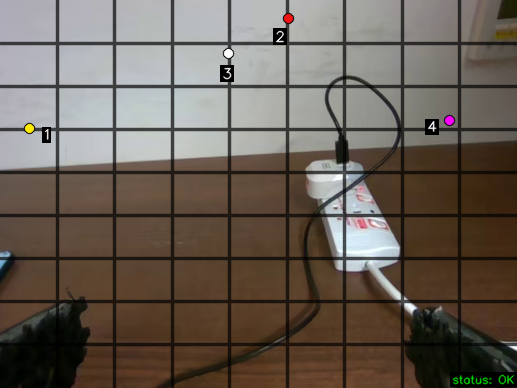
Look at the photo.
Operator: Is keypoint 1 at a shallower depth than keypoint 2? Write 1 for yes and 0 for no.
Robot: 0
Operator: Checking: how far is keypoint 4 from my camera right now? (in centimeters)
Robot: 58.5
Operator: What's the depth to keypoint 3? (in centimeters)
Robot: 54.0
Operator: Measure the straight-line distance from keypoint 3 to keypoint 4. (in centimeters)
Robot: 38.1
